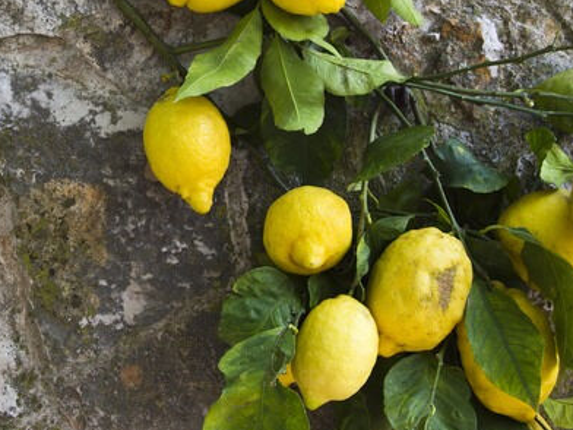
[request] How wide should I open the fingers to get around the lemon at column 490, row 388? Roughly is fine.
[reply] Looks like 73mm.
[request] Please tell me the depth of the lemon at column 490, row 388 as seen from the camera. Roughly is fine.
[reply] Maybe 1092mm.
